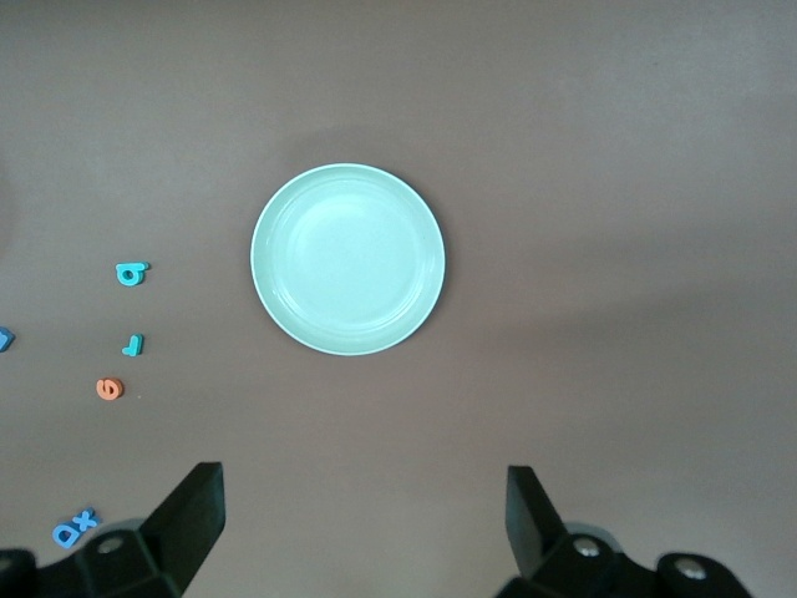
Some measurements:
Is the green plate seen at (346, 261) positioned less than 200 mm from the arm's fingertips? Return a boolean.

False

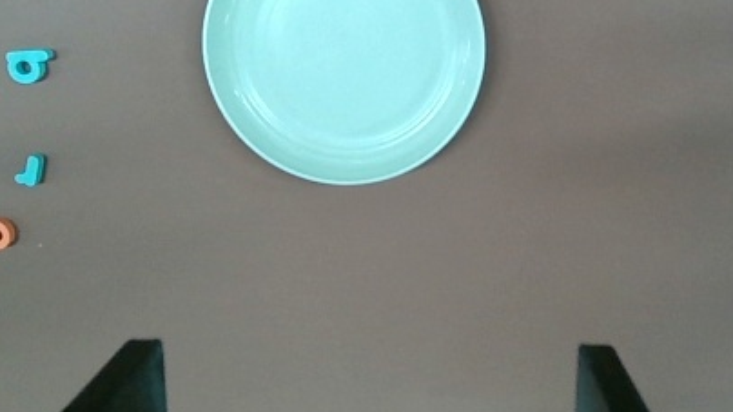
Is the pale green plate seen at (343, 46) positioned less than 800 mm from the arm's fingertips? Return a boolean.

True

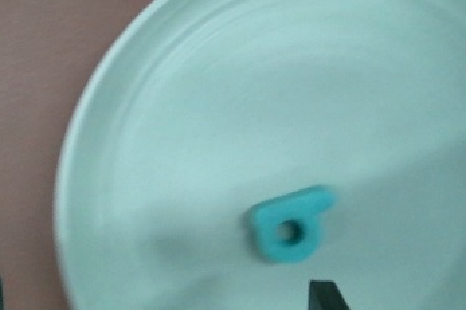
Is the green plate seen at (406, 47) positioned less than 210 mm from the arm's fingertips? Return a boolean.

True

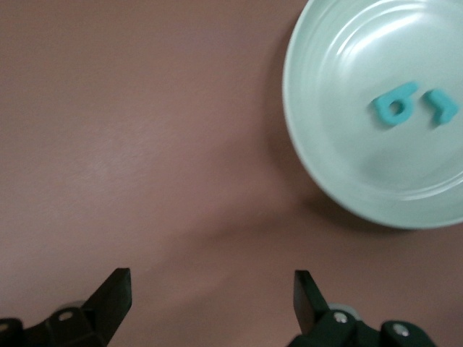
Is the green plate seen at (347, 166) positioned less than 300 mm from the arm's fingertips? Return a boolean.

True

